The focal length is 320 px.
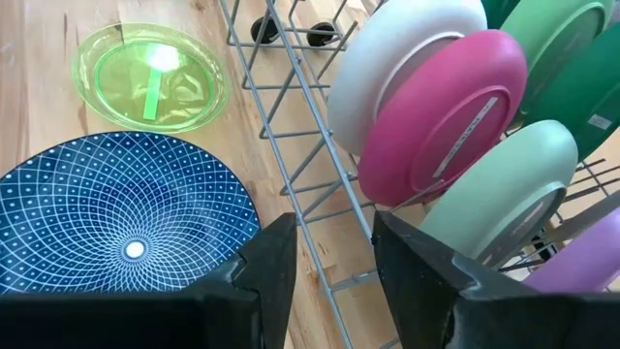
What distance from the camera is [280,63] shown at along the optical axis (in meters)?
0.449

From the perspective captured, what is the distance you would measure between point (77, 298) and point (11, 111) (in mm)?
353

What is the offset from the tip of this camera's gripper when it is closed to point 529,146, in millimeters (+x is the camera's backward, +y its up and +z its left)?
(-101, 36, -138)

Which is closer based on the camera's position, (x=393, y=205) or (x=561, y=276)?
(x=561, y=276)

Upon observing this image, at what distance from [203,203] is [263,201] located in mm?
67

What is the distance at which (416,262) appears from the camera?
75 mm

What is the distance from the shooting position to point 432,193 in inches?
13.33

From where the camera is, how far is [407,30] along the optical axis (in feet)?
0.858

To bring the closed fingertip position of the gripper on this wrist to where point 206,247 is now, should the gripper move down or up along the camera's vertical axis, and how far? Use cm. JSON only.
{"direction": "down", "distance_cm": 5.0}

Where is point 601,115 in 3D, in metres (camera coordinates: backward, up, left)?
(-0.373, 0.068, -0.349)

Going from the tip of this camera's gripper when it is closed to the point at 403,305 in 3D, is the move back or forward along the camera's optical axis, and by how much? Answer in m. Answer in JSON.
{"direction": "back", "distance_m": 0.026}

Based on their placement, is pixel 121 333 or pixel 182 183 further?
pixel 182 183

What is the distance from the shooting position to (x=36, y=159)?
25.1 cm

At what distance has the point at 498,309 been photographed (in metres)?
0.048

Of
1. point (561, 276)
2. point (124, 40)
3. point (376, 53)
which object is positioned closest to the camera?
point (561, 276)

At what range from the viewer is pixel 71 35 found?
33.8 cm

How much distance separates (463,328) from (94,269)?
0.278 m

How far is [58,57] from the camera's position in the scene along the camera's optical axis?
12.63 inches

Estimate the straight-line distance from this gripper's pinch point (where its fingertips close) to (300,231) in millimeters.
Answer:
243

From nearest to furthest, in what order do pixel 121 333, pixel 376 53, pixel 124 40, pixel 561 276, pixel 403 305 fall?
pixel 121 333 → pixel 403 305 → pixel 561 276 → pixel 376 53 → pixel 124 40

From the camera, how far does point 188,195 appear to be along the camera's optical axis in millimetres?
300

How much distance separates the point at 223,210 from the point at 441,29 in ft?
0.842

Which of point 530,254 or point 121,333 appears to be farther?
point 530,254

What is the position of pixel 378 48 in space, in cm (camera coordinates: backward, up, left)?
(-26.6, 10.5, -5.8)

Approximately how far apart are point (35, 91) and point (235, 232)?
9.19 inches

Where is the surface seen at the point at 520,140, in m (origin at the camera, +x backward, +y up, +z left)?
(-0.213, 0.022, -0.144)

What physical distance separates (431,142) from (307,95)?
116mm
